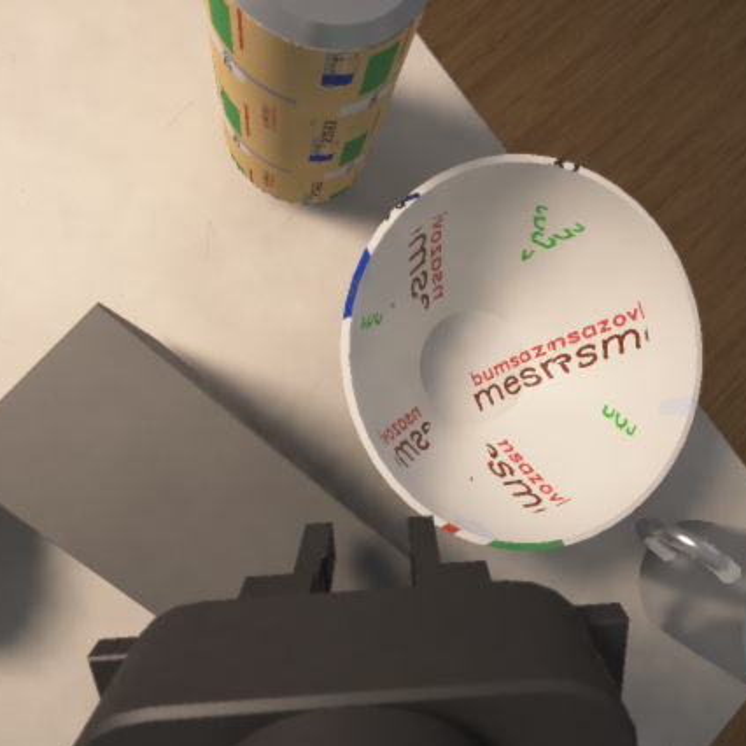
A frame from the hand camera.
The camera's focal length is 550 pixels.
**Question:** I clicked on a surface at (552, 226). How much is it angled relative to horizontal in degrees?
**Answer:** 59

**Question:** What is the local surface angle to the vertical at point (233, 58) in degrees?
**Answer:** 0

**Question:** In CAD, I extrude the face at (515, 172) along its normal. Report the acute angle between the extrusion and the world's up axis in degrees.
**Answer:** 76

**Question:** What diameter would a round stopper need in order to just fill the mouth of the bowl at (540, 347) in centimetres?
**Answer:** 14.9

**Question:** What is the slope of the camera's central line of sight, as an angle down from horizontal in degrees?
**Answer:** 79

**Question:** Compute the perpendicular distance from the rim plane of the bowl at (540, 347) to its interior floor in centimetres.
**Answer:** 6.8

